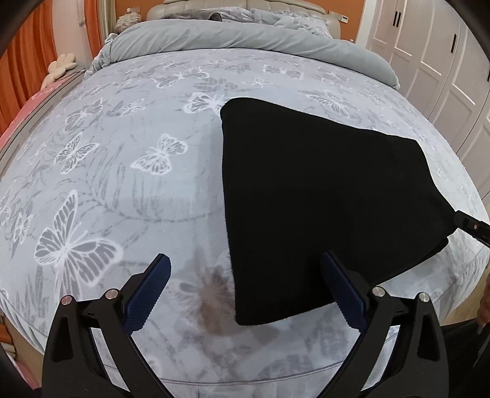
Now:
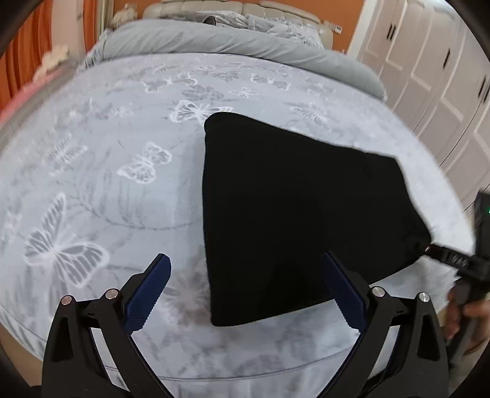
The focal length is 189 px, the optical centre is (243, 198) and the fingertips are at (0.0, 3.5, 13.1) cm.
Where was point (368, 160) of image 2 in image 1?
[390, 143]
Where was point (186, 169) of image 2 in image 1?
[203, 158]
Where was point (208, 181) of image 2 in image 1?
[228, 166]
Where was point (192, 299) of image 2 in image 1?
[214, 296]
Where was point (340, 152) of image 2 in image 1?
[361, 136]
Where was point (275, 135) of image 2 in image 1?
[295, 120]
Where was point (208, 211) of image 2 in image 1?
[229, 197]
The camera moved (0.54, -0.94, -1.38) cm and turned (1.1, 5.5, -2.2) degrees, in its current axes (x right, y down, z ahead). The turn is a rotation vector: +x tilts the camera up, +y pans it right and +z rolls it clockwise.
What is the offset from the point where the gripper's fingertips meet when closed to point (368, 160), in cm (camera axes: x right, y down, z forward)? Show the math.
Match in image 1: (390, 143)
Lens distortion: too large to triangulate
Depth ≈ 23.6 cm
Right of the camera ≈ 18.9 cm
Down from the camera ≈ -5.9 cm
Offset = (right, down, depth) − fingertips = (18.9, -5.9, 23.6) − (0.0, 3.5, 13.1) = (18.9, -9.4, 10.5) cm
Would the fingertips close on that exact spot? no
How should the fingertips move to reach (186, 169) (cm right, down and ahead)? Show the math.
Match in image 1: (203, 158)
Lens distortion: small
Without the rotation = (203, 158) rotated by (-1.1, -5.5, 2.2) degrees = (185, 159)
Disparity in y = 159 − 169 = -10 px
Pixels from centre = 159 − 198 = -39 px
Depth = (focal length × move down − pixels from centre × move ahead) / disparity = (189 × (-0.94) − (-39) × (-1.38)) / (-10) = (-177.66 − 53.82) / (-10) = -231.48 / (-10) = 23.1 cm
Right of the camera ≈ -7.4 cm
Down from the camera ≈ -3.7 cm
Offset = (right, down, depth) − fingertips = (-7.4, -3.7, 23.1) − (0.0, 3.5, 13.1) = (-7.4, -7.2, 10.0) cm
Would the fingertips close on that exact spot? no
